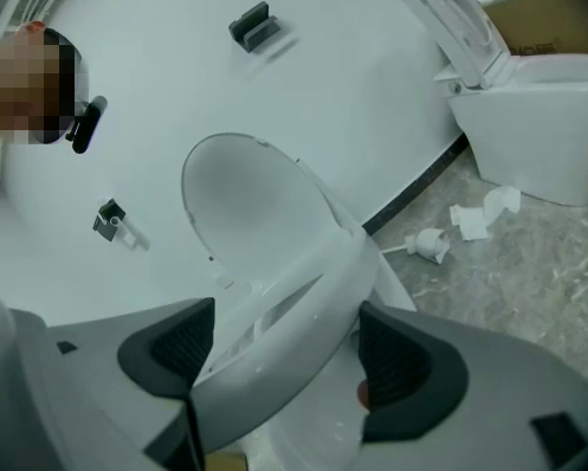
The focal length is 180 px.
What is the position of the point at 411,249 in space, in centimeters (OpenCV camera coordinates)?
(46.9, 6.4, 65.3)

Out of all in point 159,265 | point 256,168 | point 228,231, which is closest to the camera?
point 256,168

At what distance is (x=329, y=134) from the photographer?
644mm

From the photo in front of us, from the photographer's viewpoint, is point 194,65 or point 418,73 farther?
point 418,73

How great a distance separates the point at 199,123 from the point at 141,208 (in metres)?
0.514

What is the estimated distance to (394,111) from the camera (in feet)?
2.008

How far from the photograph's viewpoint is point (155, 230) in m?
0.760

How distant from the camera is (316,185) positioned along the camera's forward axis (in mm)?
417

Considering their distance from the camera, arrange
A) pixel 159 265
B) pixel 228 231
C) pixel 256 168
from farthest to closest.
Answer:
pixel 159 265
pixel 228 231
pixel 256 168

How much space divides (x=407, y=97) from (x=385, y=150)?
276 millimetres

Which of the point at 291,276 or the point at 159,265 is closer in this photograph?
the point at 291,276

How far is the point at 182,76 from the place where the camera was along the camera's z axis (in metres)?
0.454

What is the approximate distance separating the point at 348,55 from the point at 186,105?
2.249 feet

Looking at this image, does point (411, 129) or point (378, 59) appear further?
point (411, 129)

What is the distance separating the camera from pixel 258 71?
0.493 metres

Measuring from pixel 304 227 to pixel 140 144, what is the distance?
0.790 meters

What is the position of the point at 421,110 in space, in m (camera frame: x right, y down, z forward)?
(0.611, -0.559, 0.612)

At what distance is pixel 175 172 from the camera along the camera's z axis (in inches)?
25.23

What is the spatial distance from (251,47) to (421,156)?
2.952ft

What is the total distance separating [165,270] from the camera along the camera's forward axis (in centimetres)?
88.6

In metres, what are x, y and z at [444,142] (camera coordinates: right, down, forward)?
(0.792, -0.453, 0.696)

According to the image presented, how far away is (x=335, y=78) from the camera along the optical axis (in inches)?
20.95

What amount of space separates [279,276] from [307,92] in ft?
2.180
